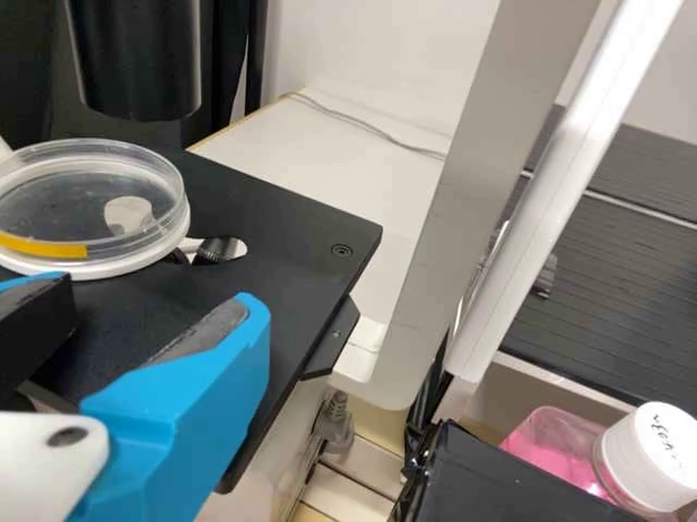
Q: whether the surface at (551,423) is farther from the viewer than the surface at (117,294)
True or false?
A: true
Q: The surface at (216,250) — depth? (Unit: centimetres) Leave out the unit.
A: 26
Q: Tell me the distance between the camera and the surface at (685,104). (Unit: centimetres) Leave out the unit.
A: 71
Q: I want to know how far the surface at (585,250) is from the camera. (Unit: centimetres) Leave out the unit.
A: 39
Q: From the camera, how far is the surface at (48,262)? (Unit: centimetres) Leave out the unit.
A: 21
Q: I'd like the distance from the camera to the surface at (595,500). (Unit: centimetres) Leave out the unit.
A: 21
